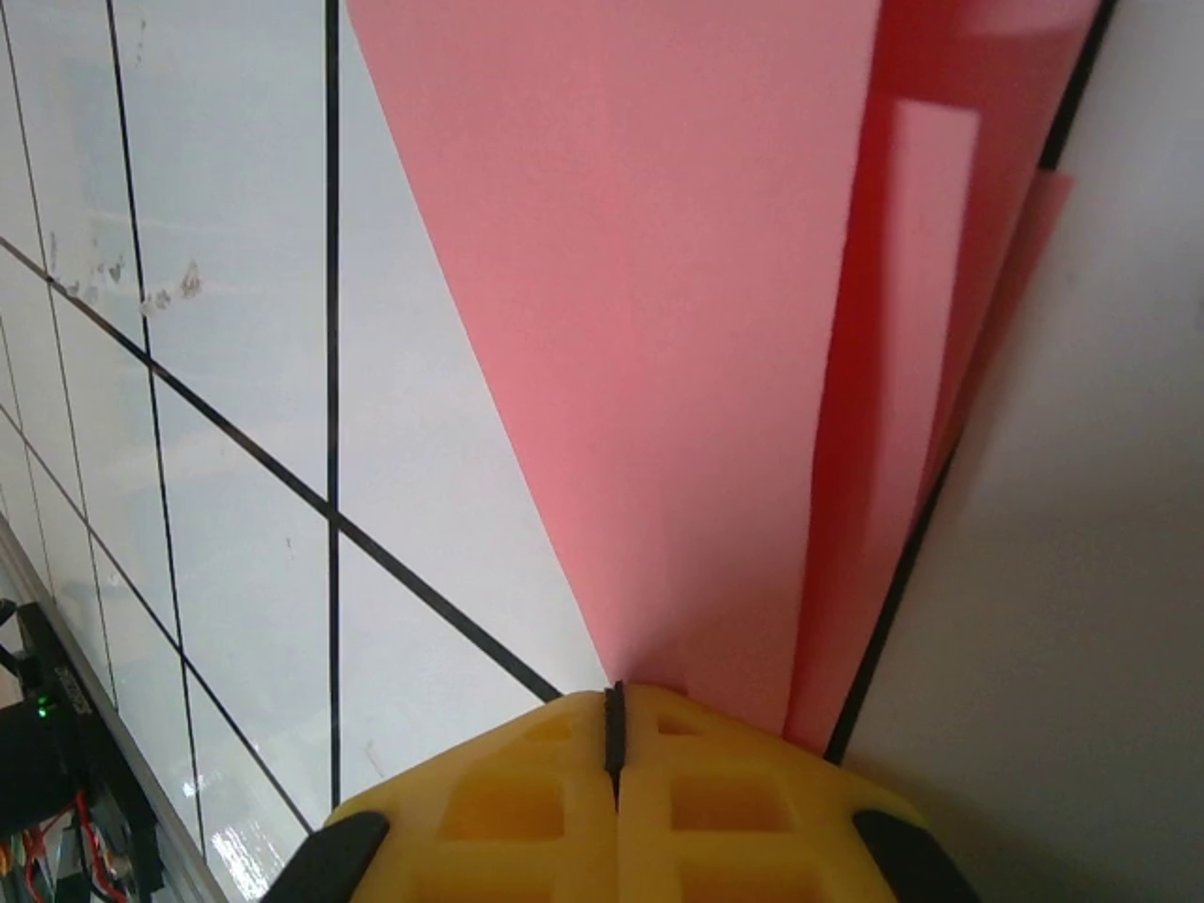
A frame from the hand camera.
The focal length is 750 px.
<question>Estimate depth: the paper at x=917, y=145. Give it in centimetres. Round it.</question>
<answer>6 centimetres.</answer>
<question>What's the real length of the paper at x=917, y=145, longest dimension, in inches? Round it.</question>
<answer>2 inches.</answer>
